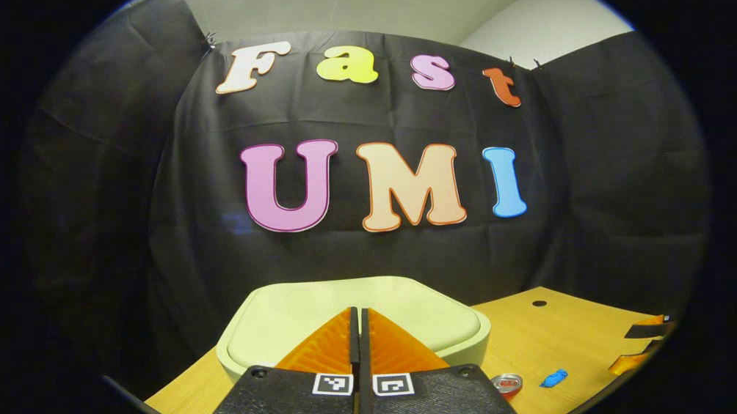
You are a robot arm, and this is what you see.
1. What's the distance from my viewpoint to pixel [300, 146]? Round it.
Around 0.64 m
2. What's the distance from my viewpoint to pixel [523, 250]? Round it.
Around 0.74 m
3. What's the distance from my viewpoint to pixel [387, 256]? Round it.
Around 0.66 m
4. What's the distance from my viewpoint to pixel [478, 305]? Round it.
Around 0.70 m
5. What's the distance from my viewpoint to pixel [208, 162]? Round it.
Around 0.60 m
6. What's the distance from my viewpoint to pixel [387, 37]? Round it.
Around 0.76 m
